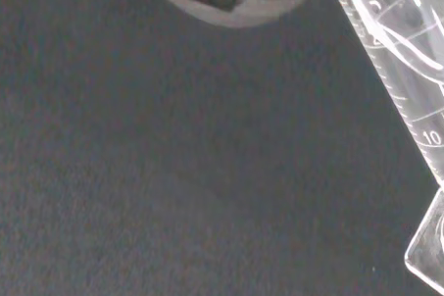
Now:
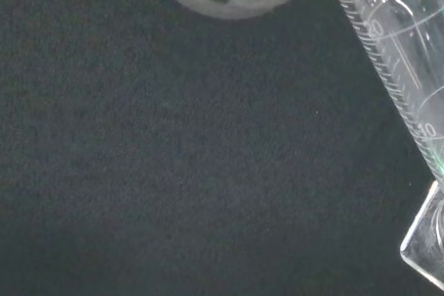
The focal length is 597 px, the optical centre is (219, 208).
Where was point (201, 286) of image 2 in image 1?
out of view
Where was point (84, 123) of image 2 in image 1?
[102, 265]
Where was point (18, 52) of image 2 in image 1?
[40, 183]
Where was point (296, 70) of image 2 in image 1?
[346, 218]
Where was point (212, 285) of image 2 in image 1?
out of view
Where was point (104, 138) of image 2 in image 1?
[123, 284]
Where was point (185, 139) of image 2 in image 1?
[216, 291]
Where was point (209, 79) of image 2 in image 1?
[245, 223]
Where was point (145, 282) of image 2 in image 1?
out of view
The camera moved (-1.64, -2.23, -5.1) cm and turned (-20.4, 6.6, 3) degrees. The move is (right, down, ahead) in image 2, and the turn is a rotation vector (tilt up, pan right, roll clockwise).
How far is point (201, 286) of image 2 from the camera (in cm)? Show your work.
Match in image 1: out of view, so can't triangulate
Estimated depth ≈ 37.9 cm
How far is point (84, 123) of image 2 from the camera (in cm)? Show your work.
Match in image 1: (102, 265)
Lens distortion: small
Without the rotation = (102, 265) rotated by (20.4, -6.6, -3) degrees = (21, 55)
Disparity in y = 55 - 123 = -68 px
Pixels from centre = 55 - 208 = -153 px
Depth = (focal length · move down - pixels from centre · move ahead) / disparity = (597 · (-2.23) - (-153) · (-5.1)) / (-68) = (-1331.31 - 780.3) / (-68) = -2111.61 / (-68) = 31.1 cm
